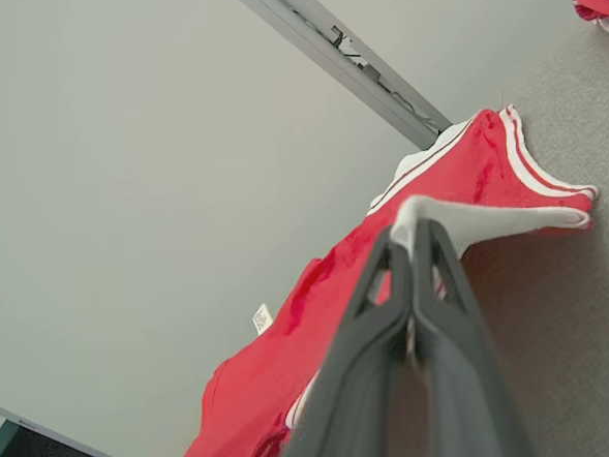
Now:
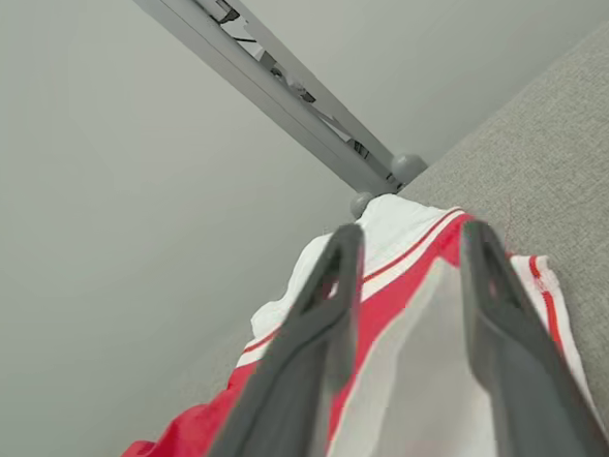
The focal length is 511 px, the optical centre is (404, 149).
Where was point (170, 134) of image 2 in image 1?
[302, 125]
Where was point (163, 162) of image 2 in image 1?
[299, 146]
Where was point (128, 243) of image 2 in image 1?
[275, 208]
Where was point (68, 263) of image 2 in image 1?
[235, 225]
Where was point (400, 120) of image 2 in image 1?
[462, 103]
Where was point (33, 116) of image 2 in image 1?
[216, 118]
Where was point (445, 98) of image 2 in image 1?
[494, 84]
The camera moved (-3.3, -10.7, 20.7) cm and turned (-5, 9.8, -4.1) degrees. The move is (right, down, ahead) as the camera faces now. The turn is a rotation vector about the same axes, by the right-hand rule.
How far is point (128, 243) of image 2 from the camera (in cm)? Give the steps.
Same point in image 1: (275, 208)
Lens distortion: small
Corrected for the turn = (275, 208) rotated by (5, -9.8, 4.1) degrees = (175, 152)
Disparity in y = 152 − 243 = -91 px
Pixels from centre = 152 − 149 = 3 px
Depth = (focal length × move down − pixels from centre × move ahead) ÷ disparity = (511 × (-10.7) − 3 × 20.7) ÷ (-91) = (-5467.7 − 62.1) ÷ (-91) = -5529.8 ÷ (-91) = 60.8 cm
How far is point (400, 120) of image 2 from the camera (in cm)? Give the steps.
Same point in image 1: (462, 103)
Lens distortion: small
Corrected for the turn = (462, 103) rotated by (5, -9.8, 4.1) degrees = (379, 59)
Disparity in y = 59 − 120 = -61 px
Pixels from centre = 59 − 149 = -90 px
Depth = (focal length × move down − pixels from centre × move ahead) ÷ disparity = (511 × (-10.7) − (-90) × 20.7) ÷ (-61) = (-5467.7 − (-1863)) ÷ (-61) = -3604.7 ÷ (-61) = 59.1 cm
